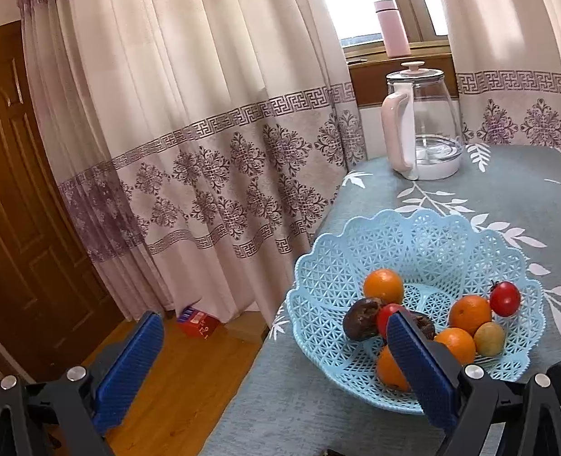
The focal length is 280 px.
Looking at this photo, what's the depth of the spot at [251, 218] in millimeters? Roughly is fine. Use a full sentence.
The range from the camera to the spot at [251, 218] is 878 mm.

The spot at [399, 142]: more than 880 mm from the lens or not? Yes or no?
no

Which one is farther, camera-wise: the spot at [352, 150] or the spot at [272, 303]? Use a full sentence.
In terms of distance to the camera, between the spot at [352, 150] and the spot at [272, 303] the larger belongs to the spot at [272, 303].

